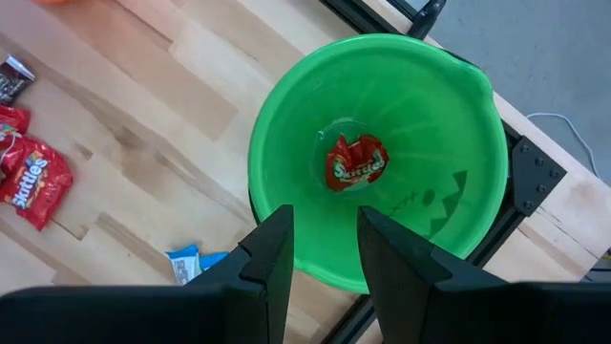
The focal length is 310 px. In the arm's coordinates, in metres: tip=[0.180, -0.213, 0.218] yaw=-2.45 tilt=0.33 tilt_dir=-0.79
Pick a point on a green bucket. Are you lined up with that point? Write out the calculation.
Green bucket: at (430, 143)
Going straight down, the gripper lands at: (321, 182)
Offset right in the picture ≈ 0.094 m
Offset up in the picture ≈ 0.038 m
Picture right, in the arm's axes = (cos(yaw), sin(yaw)) = (cos(-2.45), sin(-2.45)) = (-0.770, -0.638)
Picture up, in the arm's axes = (-sin(yaw), cos(yaw)) = (0.638, -0.770)
Move = offset right × picture right + offset up × picture up = 0.094 × (-0.770, -0.638) + 0.038 × (0.638, -0.770) = (-0.048, -0.089) m
Target = tip + move = (0.180, -0.213) + (-0.048, -0.089) = (0.132, -0.302) m
Length of the move = √((-0.048)² + (-0.089)²) = 0.101 m
Lined up (within 0.02 m)? 0.101 ≥ 0.02, so no
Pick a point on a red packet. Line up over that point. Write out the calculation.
Red packet: at (355, 164)
Going straight down, the gripper lands at: (321, 182)
Offset right in the picture ≈ 0.034 m
Offset up in the picture ≈ 0.020 m
Picture right, in the arm's axes = (cos(yaw), sin(yaw)) = (cos(-2.45), sin(-2.45)) = (-0.770, -0.638)
Picture up, in the arm's axes = (-sin(yaw), cos(yaw)) = (0.638, -0.770)
Move = offset right × picture right + offset up × picture up = 0.034 × (-0.770, -0.638) + 0.020 × (0.638, -0.770) = (-0.013, -0.037) m
Target = tip + move = (0.180, -0.213) + (-0.013, -0.037) = (0.167, -0.250) m
Length of the move = √((-0.013)² + (-0.037)²) = 0.039 m
Already lined up (within 0.02 m)? 0.039 ≥ 0.02, so no
